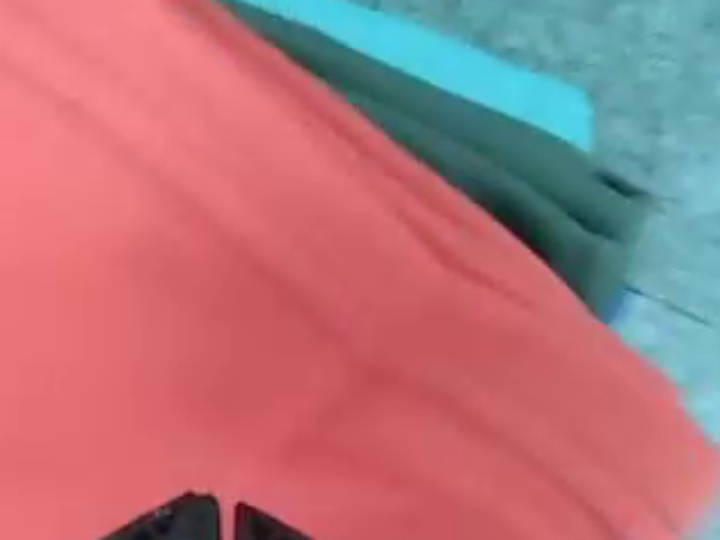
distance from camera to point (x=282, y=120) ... 11.5 cm
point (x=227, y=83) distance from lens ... 11.4 cm
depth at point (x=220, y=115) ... 11.5 cm
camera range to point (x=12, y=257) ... 12.2 cm
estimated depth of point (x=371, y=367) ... 12.5 cm
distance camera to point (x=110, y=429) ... 13.2 cm
